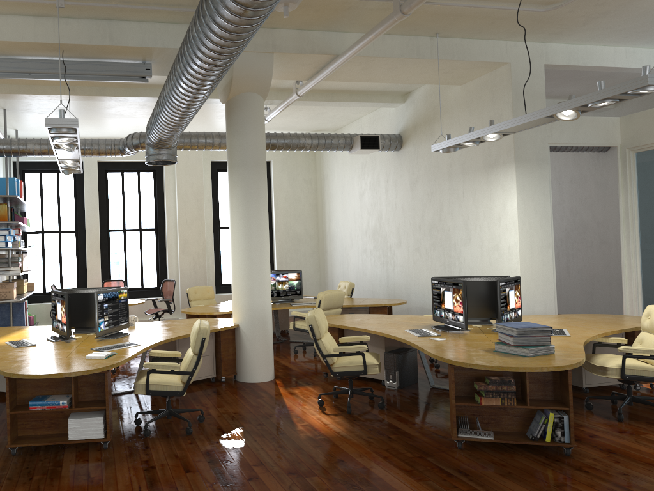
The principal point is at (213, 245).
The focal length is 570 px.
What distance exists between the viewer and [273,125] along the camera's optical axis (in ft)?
41.1

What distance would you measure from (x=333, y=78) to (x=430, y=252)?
3576 mm

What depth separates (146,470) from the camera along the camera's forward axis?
4.40 m

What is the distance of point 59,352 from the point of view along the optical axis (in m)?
5.60

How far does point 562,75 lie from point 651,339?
588 centimetres

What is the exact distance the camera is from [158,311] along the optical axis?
454 inches

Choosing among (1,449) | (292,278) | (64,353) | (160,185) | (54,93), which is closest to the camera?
(1,449)

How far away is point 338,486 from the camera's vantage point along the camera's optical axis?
3970mm

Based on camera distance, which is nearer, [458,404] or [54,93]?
[458,404]

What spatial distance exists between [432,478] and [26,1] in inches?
230

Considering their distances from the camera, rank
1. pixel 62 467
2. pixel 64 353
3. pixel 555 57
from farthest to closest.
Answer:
1. pixel 555 57
2. pixel 64 353
3. pixel 62 467

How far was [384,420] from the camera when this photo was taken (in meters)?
5.45

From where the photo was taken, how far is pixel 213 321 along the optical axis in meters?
7.65

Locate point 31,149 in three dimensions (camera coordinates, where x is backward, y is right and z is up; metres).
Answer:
(-9.73, -3.13, 1.65)

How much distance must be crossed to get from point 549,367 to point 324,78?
4937mm

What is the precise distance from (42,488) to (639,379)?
5198 millimetres

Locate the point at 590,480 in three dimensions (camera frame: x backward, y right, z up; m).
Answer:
(-3.92, 2.61, -1.63)

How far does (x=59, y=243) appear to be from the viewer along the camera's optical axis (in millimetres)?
13449

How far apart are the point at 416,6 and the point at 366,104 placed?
16.1 feet

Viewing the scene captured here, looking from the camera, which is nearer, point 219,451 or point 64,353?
point 219,451

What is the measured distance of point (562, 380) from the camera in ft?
14.8

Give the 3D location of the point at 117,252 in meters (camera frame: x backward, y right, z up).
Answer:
(-20.21, -3.45, -0.24)

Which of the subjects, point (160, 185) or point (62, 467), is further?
point (160, 185)
